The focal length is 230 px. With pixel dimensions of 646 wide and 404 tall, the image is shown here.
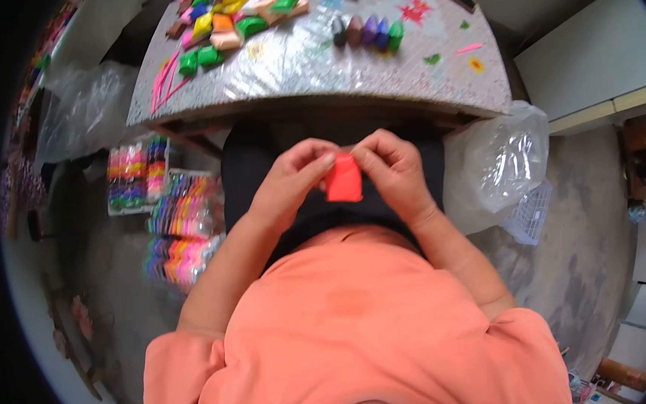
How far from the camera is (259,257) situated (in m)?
0.277

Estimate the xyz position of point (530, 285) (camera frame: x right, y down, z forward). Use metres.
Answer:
(1.425, 0.603, 1.050)

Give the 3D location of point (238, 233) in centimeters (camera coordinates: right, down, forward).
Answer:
(-10.1, 3.7, 26.3)

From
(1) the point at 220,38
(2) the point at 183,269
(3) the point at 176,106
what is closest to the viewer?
(1) the point at 220,38

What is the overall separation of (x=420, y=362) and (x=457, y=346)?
0.119ft

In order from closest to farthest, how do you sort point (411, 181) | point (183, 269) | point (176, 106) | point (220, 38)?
point (411, 181) → point (220, 38) → point (176, 106) → point (183, 269)

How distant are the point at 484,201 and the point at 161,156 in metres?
1.241

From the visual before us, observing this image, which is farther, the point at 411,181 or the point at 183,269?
the point at 183,269

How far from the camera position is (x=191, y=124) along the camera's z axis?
563 mm

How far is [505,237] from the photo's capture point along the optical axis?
107.1cm

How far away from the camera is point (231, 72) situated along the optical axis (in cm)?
37.8

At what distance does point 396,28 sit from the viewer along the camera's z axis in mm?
328

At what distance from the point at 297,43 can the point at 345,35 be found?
0.313 ft

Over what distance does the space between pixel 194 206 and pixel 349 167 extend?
0.634m

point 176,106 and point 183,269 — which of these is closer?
point 176,106

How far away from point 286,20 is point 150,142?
2.877 ft

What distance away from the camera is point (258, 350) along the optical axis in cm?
15.8

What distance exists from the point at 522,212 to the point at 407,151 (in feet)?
4.695

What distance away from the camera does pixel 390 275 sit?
22.6 centimetres

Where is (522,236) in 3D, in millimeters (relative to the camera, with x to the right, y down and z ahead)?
(1224, 222, 1034)

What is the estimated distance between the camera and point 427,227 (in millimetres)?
269

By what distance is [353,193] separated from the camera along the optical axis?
28.5cm
